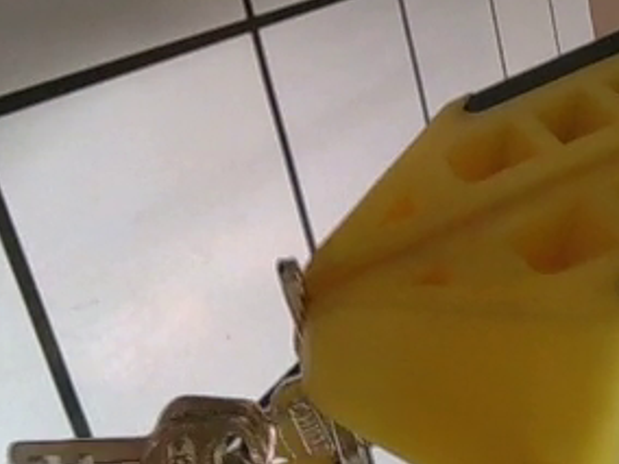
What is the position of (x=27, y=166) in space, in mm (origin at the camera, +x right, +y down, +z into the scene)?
(-58, -14, 185)

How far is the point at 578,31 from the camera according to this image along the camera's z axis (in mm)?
543

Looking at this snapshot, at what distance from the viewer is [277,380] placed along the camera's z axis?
0.832ft

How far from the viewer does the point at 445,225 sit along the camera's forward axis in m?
0.10

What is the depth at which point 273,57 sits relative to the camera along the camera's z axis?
25.9 centimetres

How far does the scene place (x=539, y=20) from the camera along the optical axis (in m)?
0.48

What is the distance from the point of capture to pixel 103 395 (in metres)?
0.20

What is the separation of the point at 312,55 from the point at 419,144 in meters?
0.17

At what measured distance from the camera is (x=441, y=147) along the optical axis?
0.11m

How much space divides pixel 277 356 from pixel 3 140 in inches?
4.18

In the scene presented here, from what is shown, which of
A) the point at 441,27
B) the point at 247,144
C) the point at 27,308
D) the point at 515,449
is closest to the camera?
the point at 515,449

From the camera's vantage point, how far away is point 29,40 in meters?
0.19

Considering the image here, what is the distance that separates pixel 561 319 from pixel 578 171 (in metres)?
0.02

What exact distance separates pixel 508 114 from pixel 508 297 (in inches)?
1.31

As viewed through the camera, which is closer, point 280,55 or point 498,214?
point 498,214

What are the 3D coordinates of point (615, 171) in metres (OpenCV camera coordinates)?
(0.035, -0.007, 0.095)

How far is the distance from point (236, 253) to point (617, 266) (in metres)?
0.17

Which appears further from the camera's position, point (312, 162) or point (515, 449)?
point (312, 162)

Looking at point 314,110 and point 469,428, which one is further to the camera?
point 314,110

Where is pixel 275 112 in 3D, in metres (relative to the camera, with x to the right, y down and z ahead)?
(-0.010, -0.036, 0.259)

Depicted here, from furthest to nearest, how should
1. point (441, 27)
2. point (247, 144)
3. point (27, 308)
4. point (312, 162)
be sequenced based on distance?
point (441, 27) → point (312, 162) → point (247, 144) → point (27, 308)

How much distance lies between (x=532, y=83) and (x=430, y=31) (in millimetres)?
248

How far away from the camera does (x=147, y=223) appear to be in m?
0.21
